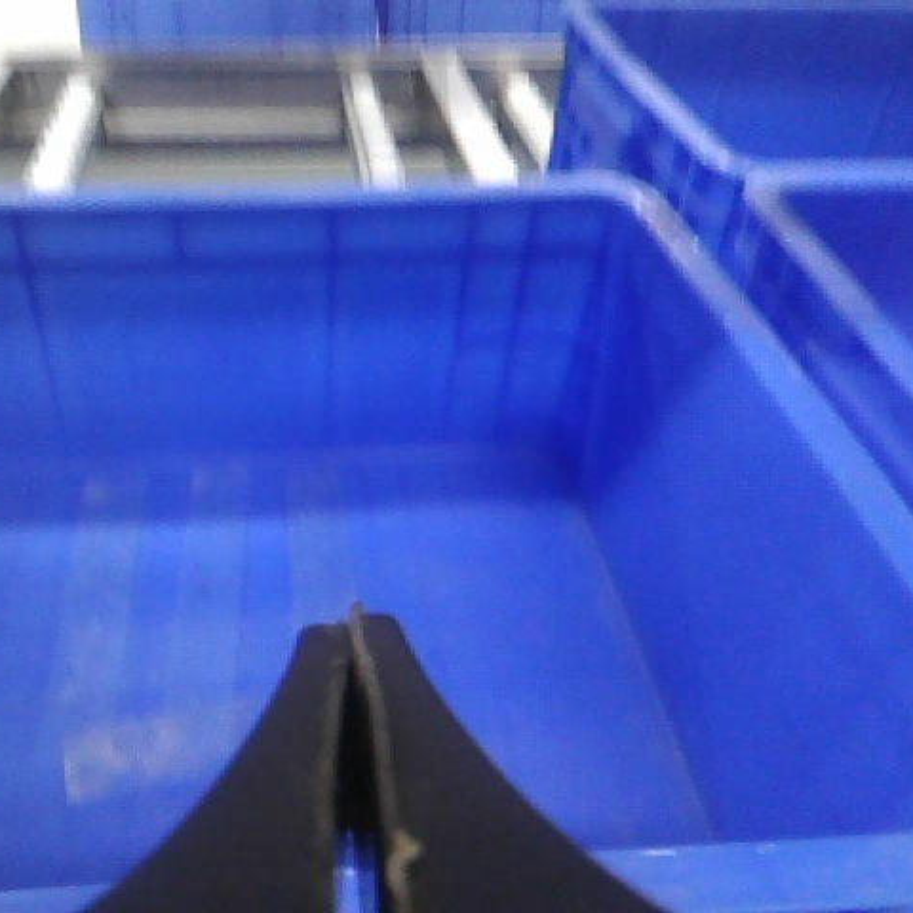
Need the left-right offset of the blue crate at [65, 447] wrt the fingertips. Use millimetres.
140 millimetres left
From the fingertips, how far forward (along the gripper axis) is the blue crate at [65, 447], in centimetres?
35.2 centimetres
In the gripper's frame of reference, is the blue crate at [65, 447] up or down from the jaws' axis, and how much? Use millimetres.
104 millimetres down
